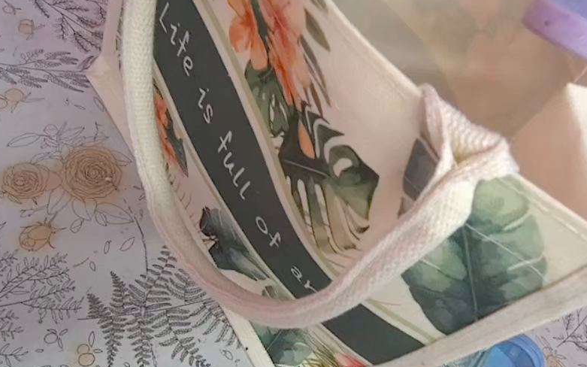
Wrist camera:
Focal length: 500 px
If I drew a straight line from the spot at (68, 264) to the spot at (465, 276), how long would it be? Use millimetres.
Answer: 262
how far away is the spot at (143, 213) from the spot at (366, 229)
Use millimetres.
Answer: 223
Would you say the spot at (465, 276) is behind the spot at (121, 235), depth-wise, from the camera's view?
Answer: No
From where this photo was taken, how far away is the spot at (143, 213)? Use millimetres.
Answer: 368
